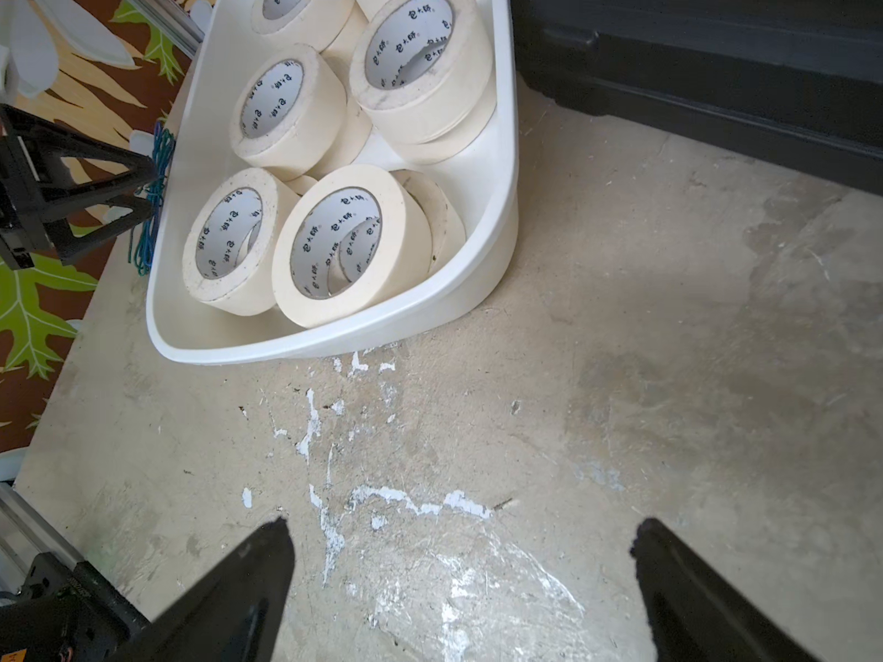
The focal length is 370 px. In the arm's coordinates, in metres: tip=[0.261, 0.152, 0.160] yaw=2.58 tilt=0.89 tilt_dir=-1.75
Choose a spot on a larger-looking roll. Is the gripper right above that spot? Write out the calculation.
Larger-looking roll: pixel (291, 21)
Where the gripper would land: (563, 502)
Offset right in the image ≈ -0.191 m
Offset up in the image ≈ 0.375 m
Image right, in the arm's axes = (cos(yaw), sin(yaw)) = (cos(2.58), sin(2.58)) = (-0.846, 0.533)
Image up, in the arm's axes = (-sin(yaw), cos(yaw)) = (-0.533, -0.846)
Move = offset right · image right + offset up · image up = -0.191 · (-0.846, 0.533) + 0.375 · (-0.533, -0.846) = (-0.038, -0.419) m
New position = tip + move = (0.261, 0.152) + (-0.038, -0.419) = (0.223, -0.267) m
Distance to move = √((-0.038)² + (-0.419)²) = 0.421 m
Lined up (within 0.02 m)? 0.421 ≥ 0.02, so no
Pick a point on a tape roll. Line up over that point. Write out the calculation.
Tape roll: pixel (251, 203)
Where the gripper would land: (563, 502)
Offset right in the image ≈ -0.225 m
Offset up in the image ≈ 0.214 m
Image right, in the arm's axes = (cos(yaw), sin(yaw)) = (cos(2.58), sin(2.58)) = (-0.846, 0.533)
Image up, in the arm's axes = (-sin(yaw), cos(yaw)) = (-0.533, -0.846)
Move = offset right · image right + offset up · image up = -0.225 · (-0.846, 0.533) + 0.214 · (-0.533, -0.846) = (0.076, -0.301) m
New position = tip + move = (0.261, 0.152) + (0.076, -0.301) = (0.337, -0.149) m
Distance to move = √(0.076² + (-0.301)²) = 0.310 m
Lined up already (within 0.02 m)? 0.310 ≥ 0.02, so no
